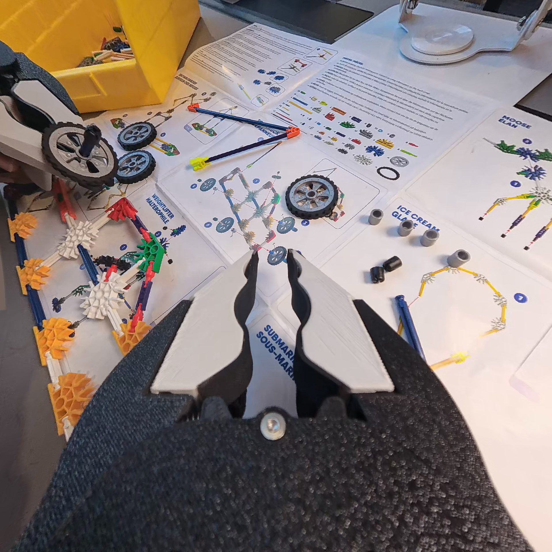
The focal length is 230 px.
From the camera's viewpoint, the farther of the sheet at <343, 98> and the loose wheel at <312, 197> is the sheet.
The straight-line distance between the blue rod at <407, 325> and the loose wheel at <312, 197> is twelve centimetres.
Ranking the blue rod at <407, 325> and pixel <431, 85> by depth, the farther comes out as pixel <431, 85>.
distance from pixel <151, 144> to the sheet at <343, 98> is roughly twenty-three centimetres
The distance from the camera to pixel <14, 70> is nineteen centimetres.
Between pixel <356, 297> and pixel <361, 95>, the lens is nearest to pixel <356, 297>.
Of pixel <151, 144> and pixel <530, 379>, the more remote from the camera is pixel <151, 144>.
A string stretched from pixel <14, 70> to pixel <431, 85> would measure thirty-eight centimetres.
